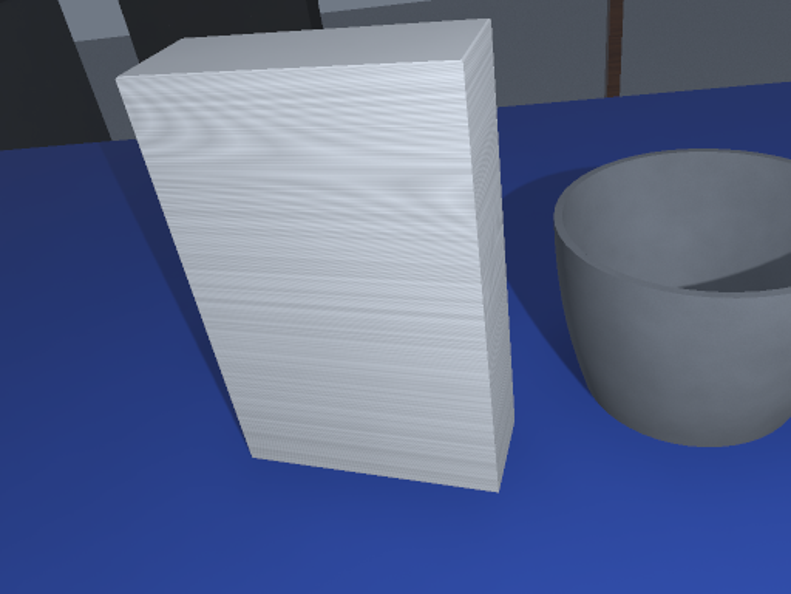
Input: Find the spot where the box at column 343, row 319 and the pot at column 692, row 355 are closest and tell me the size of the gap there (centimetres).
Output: 3
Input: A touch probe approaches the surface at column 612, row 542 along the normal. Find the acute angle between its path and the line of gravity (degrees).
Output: 0
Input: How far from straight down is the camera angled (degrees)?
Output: 56
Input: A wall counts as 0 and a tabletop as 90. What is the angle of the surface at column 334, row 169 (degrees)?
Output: 0
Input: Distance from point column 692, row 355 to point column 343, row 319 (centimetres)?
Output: 15
